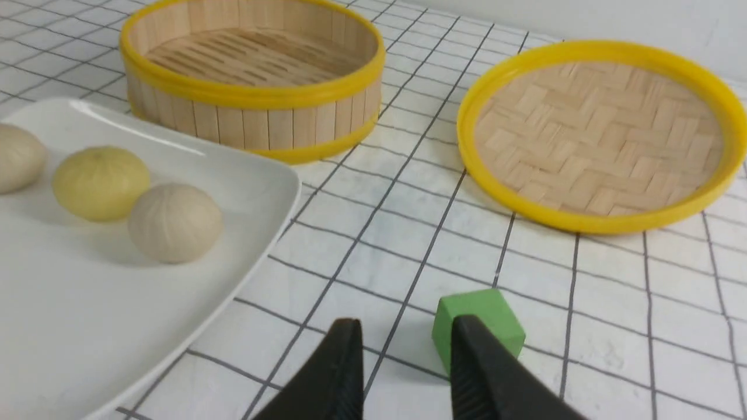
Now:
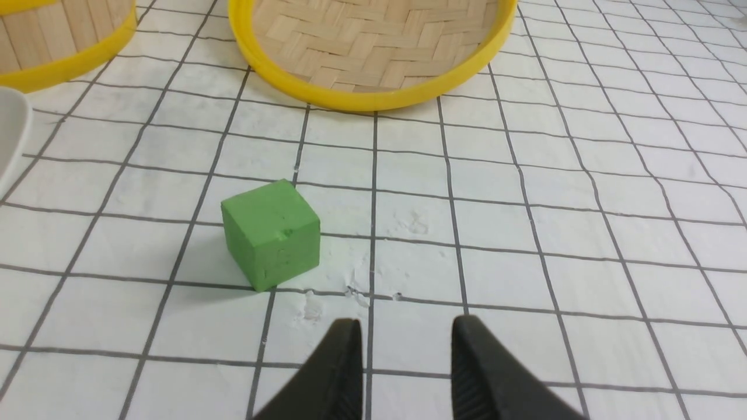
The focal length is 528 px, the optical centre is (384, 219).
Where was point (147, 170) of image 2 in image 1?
[374, 249]
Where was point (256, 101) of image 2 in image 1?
[467, 203]
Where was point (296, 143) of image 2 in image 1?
[499, 248]
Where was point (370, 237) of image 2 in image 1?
[563, 357]
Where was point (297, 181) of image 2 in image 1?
[497, 285]
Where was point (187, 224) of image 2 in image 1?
[400, 304]
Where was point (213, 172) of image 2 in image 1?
[426, 262]
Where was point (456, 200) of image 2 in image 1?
[655, 340]
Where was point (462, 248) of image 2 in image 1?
[658, 393]
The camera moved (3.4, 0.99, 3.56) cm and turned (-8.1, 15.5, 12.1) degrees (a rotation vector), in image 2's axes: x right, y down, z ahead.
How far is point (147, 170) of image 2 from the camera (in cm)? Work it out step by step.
Match in image 1: (374, 249)
Lens distortion: small
Corrected for the turn = (374, 249) rotated by (8.1, -15.5, -12.1) degrees = (226, 191)
Parallax in x = 226 - 147 = 79 px
Pixels from centre = 226 - 384 = -158 px
Depth = (focal length * move right - pixels from centre * move ahead) / parallax = (528 * 3.4 - (-158) * 3.56) / 79 = (1795.2 - (-562.48)) / 79 = 2357.68 / 79 = 29.8 cm
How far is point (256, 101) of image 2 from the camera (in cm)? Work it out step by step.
Match in image 1: (467, 203)
Lens distortion: small
Corrected for the turn = (467, 203) rotated by (8.1, -15.5, -12.1) degrees = (311, 126)
Parallax in x = 311 - 256 = 55 px
Pixels from centre = 311 - 384 = -73 px
Depth = (focal length * move right - pixels from centre * move ahead) / parallax = (528 * 3.4 - (-73) * 3.56) / 55 = (1795.2 - (-259.88)) / 55 = 2055.08 / 55 = 37.4 cm
